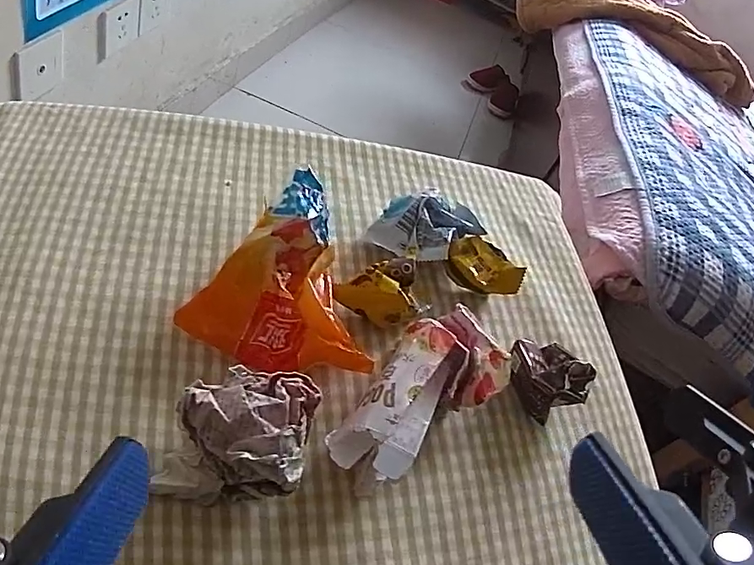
In the real scene, the blue-grey wrapper at (x=425, y=225) and the torn white-and-pink wrapper at (x=416, y=398) are separated by 14 cm, point to point.
From the camera's viewpoint, the farther of the grey crumpled paper ball and the orange plastic bag is the orange plastic bag.
The blue-grey wrapper at (x=425, y=225) lies at roughly 37 cm from the camera.
The distance between the camera and the torn white-and-pink wrapper at (x=416, y=398) comes out to 28 cm.
